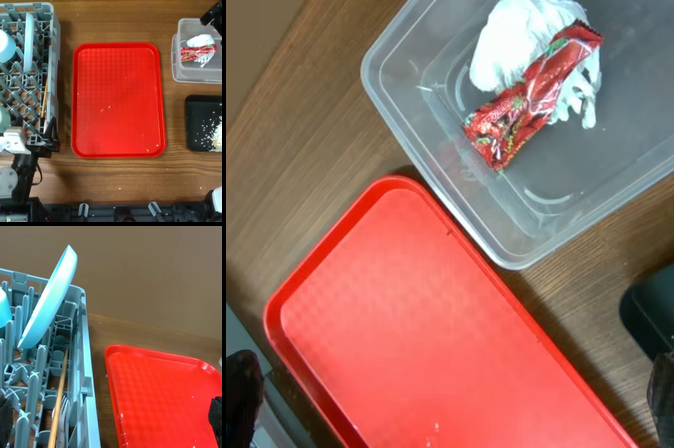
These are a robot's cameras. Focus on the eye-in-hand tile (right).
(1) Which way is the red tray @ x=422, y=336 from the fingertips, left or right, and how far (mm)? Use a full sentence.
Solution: For the fingers to line up with the red tray @ x=422, y=336, the hand should shift 36 mm left.
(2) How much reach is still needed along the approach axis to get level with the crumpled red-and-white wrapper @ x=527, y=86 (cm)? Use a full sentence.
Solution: Looking down the gripper's axis, the fingertips are behind the crumpled red-and-white wrapper @ x=527, y=86 by 23.6 cm.
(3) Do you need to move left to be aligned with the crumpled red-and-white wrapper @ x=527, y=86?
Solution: no
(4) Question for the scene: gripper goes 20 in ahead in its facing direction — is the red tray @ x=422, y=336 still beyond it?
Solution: no
